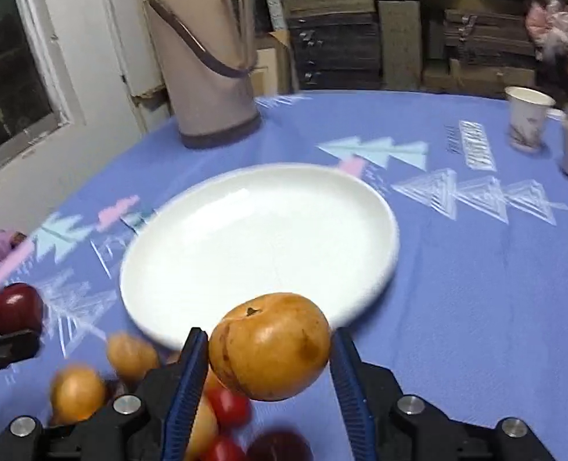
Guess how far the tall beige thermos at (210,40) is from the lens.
52.0 cm.
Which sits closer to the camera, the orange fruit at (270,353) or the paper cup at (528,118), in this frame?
The orange fruit.
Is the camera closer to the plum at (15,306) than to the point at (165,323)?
Yes.
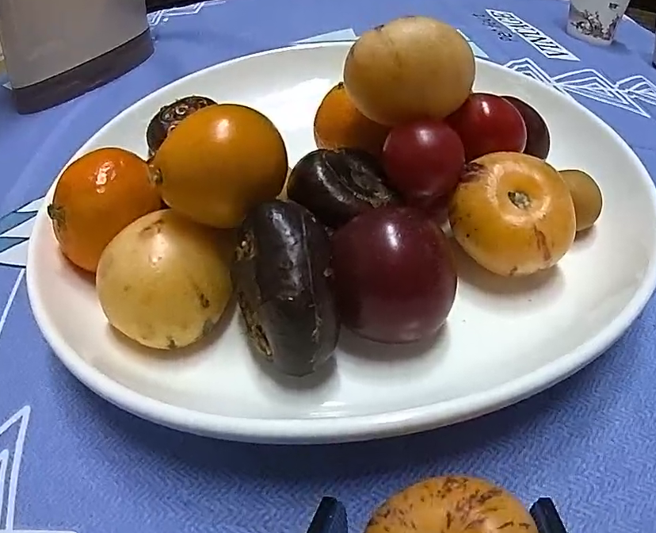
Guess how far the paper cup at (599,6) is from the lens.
41.5 cm.
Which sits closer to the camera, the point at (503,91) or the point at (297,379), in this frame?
The point at (297,379).
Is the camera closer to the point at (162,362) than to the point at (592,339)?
No.
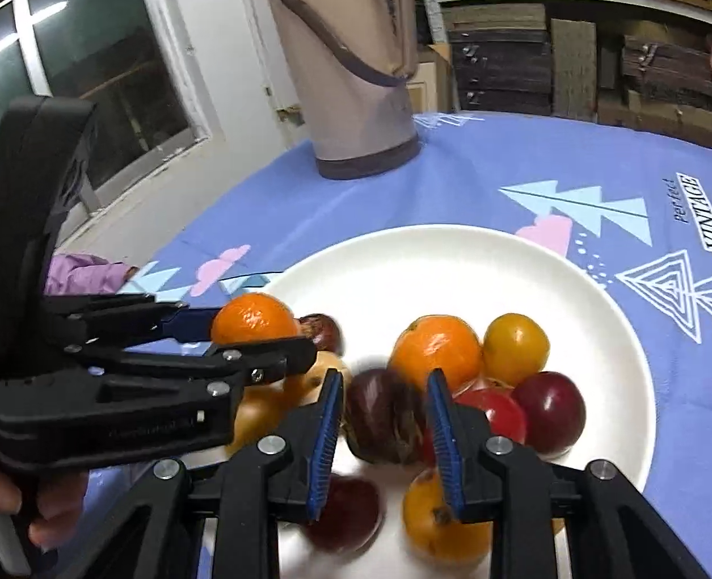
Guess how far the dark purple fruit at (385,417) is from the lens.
12.7 cm.
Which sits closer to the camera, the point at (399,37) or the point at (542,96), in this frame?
The point at (399,37).
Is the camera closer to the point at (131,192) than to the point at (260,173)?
No.
